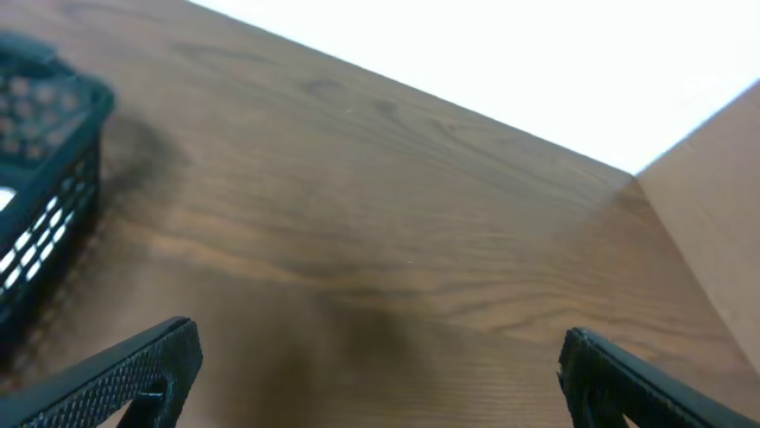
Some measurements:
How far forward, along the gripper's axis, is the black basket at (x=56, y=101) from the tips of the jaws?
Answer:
Roughly 153 millimetres.
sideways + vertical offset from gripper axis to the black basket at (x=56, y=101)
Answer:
186 millimetres left / 38 millimetres up.
